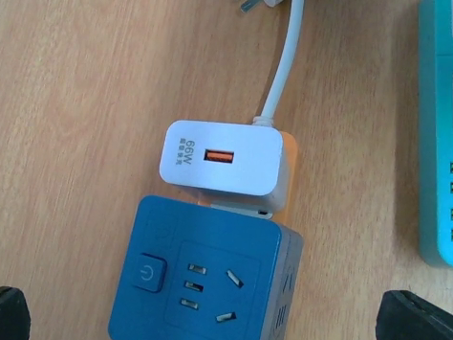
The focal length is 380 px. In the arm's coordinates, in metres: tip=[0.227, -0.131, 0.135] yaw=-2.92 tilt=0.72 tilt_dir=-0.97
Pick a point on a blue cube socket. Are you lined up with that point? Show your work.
Blue cube socket: pixel (202, 306)
Spot straight below the gripper: (236, 296)
Gap right in the picture ≈ -0.012 m
Gap up in the picture ≈ -0.004 m
Picture right, in the arm's axes = (cos(yaw), sin(yaw)) = (cos(-2.92), sin(-2.92)) = (-0.976, -0.220)
Picture up, in the arm's axes = (-sin(yaw), cos(yaw)) = (0.220, -0.976)
Move = gap right × picture right + gap up × picture up = -0.012 × (-0.976, -0.220) + (-0.004) × (0.220, -0.976) = (0.011, 0.007) m
Target = tip + move = (0.227, -0.131) + (0.011, 0.007) = (0.238, -0.124) m
Distance to move = √(0.011² + 0.007²) = 0.013 m
Lined up (within 0.02 m)? 0.013 < 0.02, so yes
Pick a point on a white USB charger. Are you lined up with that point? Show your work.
White USB charger: pixel (227, 165)
Spot straight below the gripper: (236, 296)
Gap right in the picture ≈ -0.005 m
Gap up in the picture ≈ 0.050 m
Picture right, in the arm's axes = (cos(yaw), sin(yaw)) = (cos(-2.92), sin(-2.92)) = (-0.976, -0.220)
Picture up, in the arm's axes = (-sin(yaw), cos(yaw)) = (0.220, -0.976)
Move = gap right × picture right + gap up × picture up = -0.005 × (-0.976, -0.220) + 0.050 × (0.220, -0.976) = (0.016, -0.048) m
Target = tip + move = (0.227, -0.131) + (0.016, -0.048) = (0.243, -0.179) m
Distance to move = √(0.016² + (-0.048)²) = 0.051 m
Lined up (within 0.02 m)? 0.051 ≥ 0.02, so no
